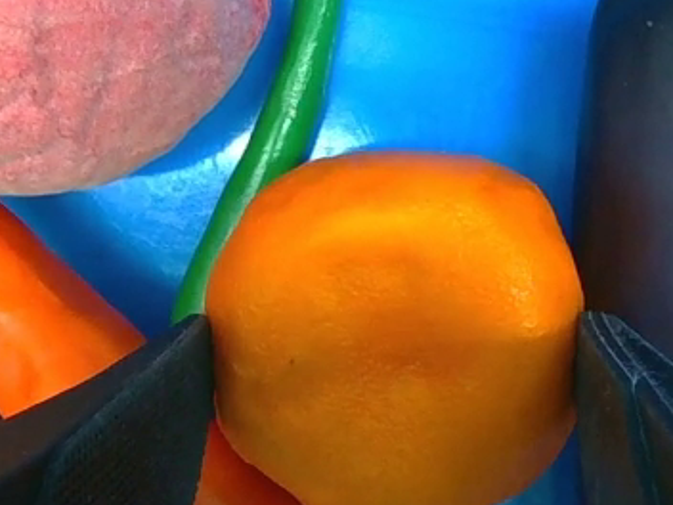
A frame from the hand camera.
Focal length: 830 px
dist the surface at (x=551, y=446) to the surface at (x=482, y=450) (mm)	14
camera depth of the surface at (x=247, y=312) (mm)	141
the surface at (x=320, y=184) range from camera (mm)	142
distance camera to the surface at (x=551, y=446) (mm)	145
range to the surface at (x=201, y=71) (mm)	146
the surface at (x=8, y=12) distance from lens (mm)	124
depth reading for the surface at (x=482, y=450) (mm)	140
